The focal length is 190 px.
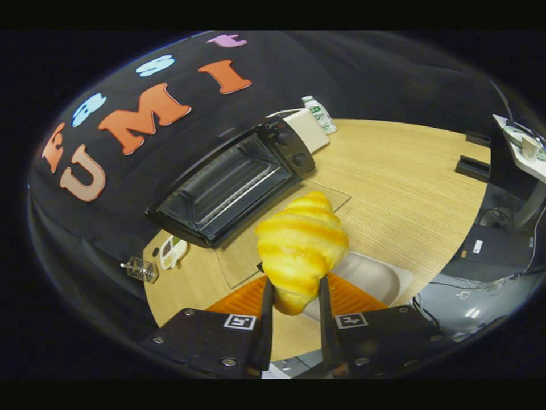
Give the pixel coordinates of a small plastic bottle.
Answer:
(319, 114)

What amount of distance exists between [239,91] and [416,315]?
40.38 inches

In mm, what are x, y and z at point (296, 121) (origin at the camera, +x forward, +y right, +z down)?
(466, 57, -268)

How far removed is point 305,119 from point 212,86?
57.6 cm

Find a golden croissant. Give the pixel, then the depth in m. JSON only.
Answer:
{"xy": [300, 245], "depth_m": 0.121}

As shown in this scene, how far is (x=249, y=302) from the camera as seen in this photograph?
0.314 ft

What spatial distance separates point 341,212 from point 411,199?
141 mm

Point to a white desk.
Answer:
[539,166]

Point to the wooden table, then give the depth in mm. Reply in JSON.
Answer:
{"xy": [411, 176], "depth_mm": 306}

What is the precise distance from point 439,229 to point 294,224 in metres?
0.259

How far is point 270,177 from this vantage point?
18.48 inches

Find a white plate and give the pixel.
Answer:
[377,276]

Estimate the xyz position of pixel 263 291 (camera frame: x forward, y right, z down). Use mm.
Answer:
(110, -8, 65)

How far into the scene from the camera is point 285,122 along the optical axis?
0.359 m

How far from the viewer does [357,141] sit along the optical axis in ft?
1.577

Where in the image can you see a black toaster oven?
(235, 179)

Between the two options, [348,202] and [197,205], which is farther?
[197,205]

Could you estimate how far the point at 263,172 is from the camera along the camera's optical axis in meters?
0.477

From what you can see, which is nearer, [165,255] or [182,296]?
[182,296]

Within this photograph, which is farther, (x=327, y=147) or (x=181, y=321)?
(x=327, y=147)

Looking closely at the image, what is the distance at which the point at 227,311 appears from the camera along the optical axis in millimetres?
84

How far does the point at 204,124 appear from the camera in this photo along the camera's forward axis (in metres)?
0.778

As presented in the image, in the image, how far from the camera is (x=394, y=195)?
0.988 feet
